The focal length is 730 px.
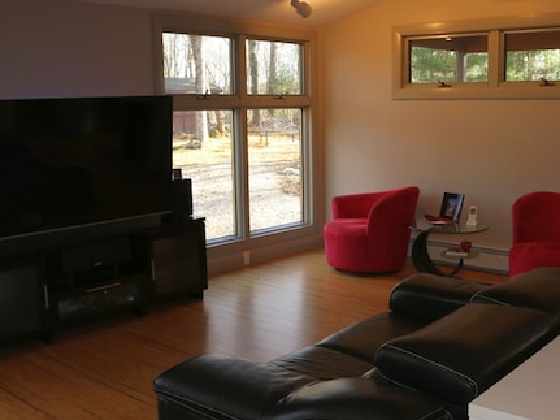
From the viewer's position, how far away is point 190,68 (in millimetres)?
6240

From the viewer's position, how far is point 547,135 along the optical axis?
608cm

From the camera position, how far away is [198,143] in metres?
6.44

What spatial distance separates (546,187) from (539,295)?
12.6ft

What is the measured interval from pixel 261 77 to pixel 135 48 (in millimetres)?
1530

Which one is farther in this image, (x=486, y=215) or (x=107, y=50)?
(x=486, y=215)

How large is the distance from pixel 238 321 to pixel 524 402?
11.9ft

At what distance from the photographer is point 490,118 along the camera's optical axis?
639cm

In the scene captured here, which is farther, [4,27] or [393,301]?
[4,27]

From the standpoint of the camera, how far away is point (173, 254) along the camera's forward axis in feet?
18.0

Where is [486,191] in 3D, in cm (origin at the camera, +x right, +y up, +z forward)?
(185, 16, 651)

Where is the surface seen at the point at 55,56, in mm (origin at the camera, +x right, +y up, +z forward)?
(-1561, 1065, 5201)

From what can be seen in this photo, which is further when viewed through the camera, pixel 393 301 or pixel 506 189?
pixel 506 189

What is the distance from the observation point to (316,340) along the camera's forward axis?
4.77 meters

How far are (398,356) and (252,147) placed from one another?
5094 millimetres

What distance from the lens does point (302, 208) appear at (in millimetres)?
7646

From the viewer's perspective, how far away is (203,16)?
6.20 m

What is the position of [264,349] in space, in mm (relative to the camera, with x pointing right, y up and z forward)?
(-98, -878, 4611)

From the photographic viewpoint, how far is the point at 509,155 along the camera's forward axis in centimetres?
631

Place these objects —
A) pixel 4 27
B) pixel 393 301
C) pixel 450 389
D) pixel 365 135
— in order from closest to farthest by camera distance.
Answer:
pixel 450 389 < pixel 393 301 < pixel 4 27 < pixel 365 135

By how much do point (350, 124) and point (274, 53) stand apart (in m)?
1.04

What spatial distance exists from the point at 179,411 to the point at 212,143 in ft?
14.5

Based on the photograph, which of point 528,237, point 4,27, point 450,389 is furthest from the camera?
point 528,237
